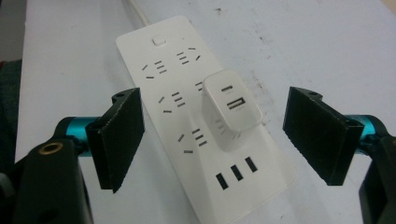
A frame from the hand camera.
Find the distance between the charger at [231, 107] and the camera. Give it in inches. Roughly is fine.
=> Close to 5 inches.
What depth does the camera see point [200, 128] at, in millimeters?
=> Approximately 179 millimeters.
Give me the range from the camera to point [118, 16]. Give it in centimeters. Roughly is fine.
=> 28 centimeters from the camera.
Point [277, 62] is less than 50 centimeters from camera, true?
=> Yes
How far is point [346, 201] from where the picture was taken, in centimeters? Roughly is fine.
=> I'd estimate 18 centimeters.
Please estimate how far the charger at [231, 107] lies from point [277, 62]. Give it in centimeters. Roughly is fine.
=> It's about 15 centimeters.
